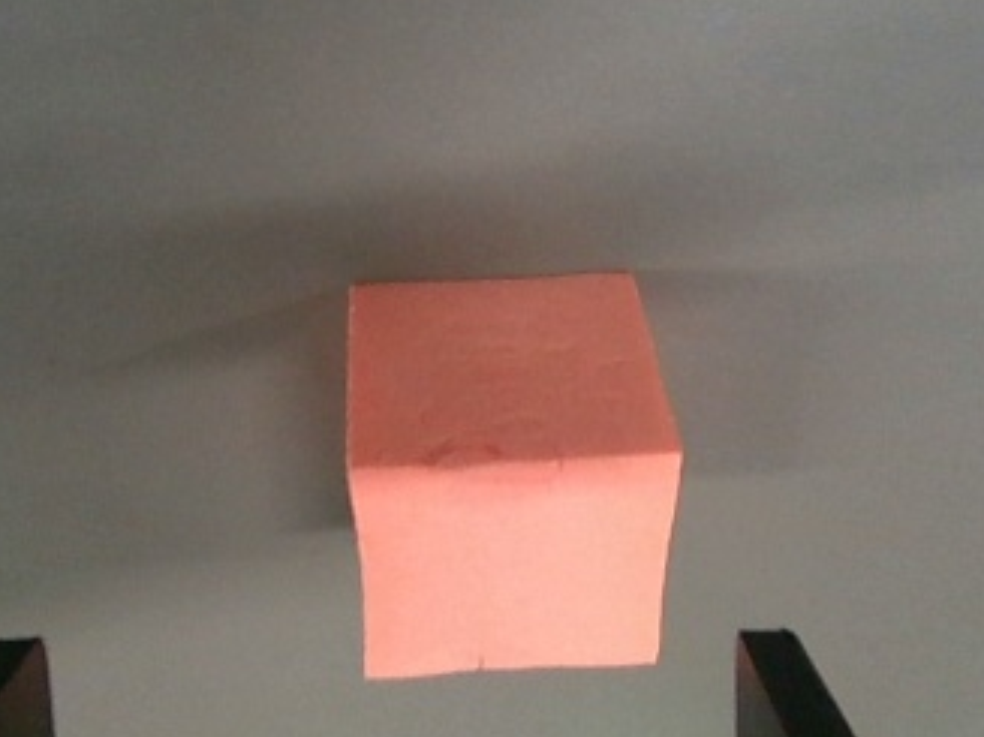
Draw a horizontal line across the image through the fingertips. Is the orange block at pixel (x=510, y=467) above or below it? Above
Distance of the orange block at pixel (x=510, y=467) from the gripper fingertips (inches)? About 2.2in
